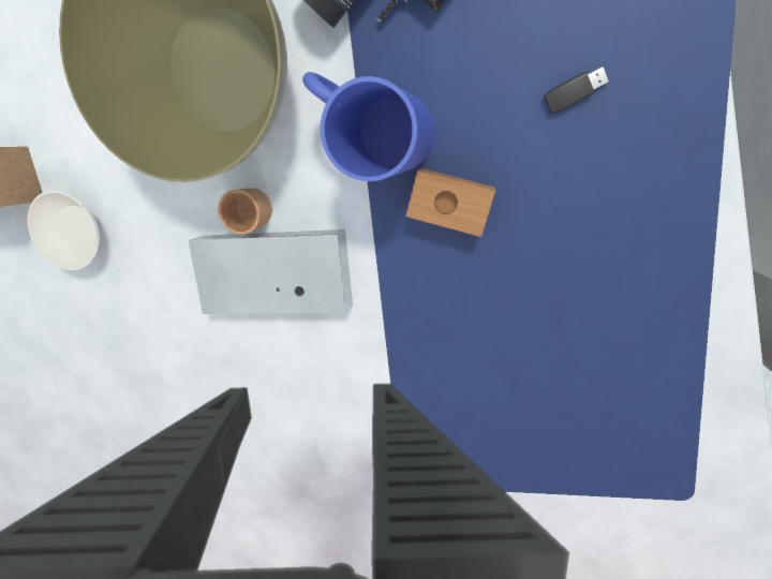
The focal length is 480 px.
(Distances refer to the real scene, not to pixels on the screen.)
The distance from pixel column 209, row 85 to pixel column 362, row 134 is 0.145 m.
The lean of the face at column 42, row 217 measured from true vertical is 40°.
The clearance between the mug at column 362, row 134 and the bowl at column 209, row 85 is 0.013 m.
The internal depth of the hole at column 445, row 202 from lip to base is 0.011 m.
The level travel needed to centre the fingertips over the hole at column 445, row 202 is 0.045 m.
